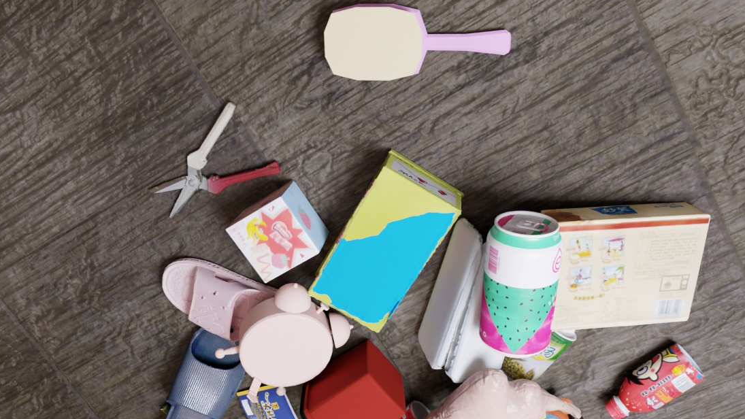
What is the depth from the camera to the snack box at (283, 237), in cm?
85.4
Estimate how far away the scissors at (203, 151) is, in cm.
86.2
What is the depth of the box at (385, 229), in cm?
84.8
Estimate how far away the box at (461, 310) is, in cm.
85.5
